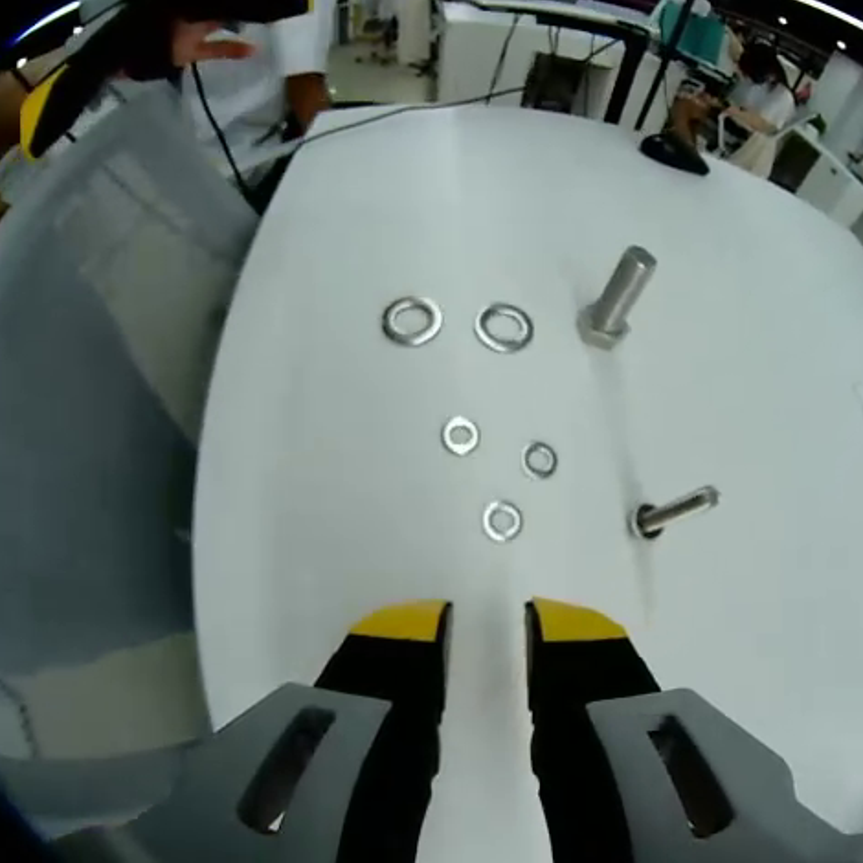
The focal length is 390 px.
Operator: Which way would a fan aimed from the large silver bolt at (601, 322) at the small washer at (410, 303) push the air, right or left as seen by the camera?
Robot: left
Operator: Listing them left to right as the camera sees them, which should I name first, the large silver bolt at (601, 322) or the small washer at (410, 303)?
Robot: the small washer
